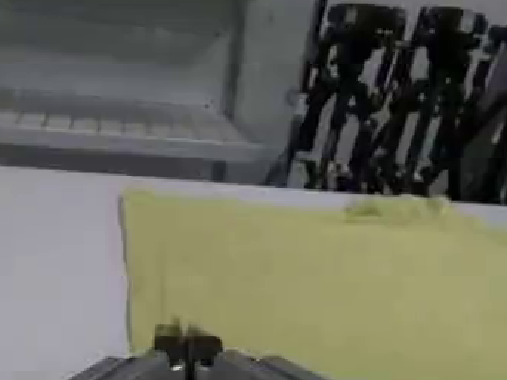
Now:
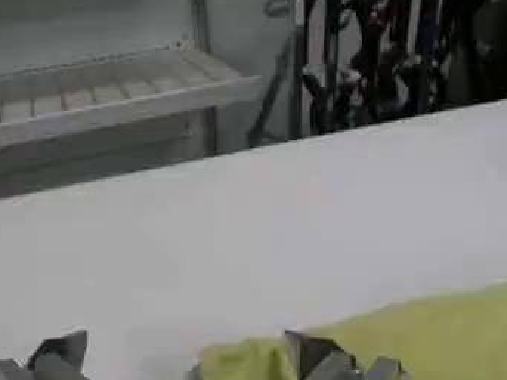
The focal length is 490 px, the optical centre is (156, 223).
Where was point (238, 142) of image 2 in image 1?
hidden
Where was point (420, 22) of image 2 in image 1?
[413, 140]
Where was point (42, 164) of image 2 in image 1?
hidden
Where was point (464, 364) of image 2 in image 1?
[289, 304]
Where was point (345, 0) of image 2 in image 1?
[350, 106]
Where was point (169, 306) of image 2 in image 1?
[129, 243]
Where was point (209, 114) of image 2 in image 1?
[217, 167]
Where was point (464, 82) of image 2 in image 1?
hidden
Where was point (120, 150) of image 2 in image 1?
hidden
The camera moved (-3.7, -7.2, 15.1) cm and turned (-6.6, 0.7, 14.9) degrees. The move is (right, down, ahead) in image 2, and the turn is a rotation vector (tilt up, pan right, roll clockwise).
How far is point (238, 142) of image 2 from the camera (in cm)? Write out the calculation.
Same point in image 1: hidden, so can't triangulate
Estimated depth: about 137.5 cm
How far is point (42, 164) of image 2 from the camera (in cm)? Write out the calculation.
Same point in image 1: hidden, so can't triangulate
Estimated depth: about 121.3 cm
